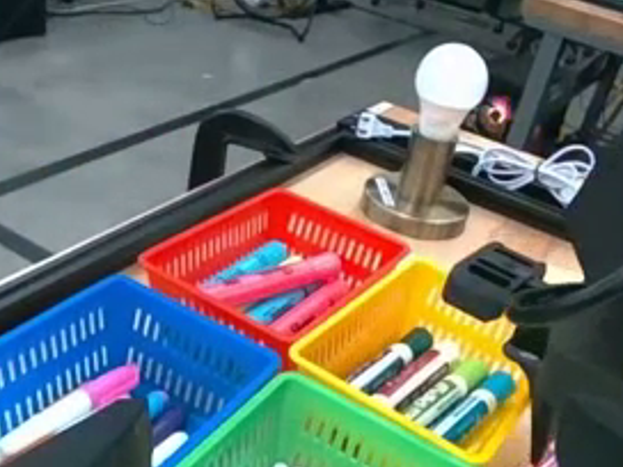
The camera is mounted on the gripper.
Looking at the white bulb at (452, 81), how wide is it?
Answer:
Approximately 5.4 cm.
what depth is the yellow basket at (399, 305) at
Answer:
Approximately 49.2 cm.
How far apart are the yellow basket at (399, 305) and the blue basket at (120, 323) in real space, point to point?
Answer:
Approximately 18.3 cm.
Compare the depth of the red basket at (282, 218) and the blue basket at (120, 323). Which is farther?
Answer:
The red basket.
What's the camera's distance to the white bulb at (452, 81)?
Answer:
Approximately 60.4 cm.
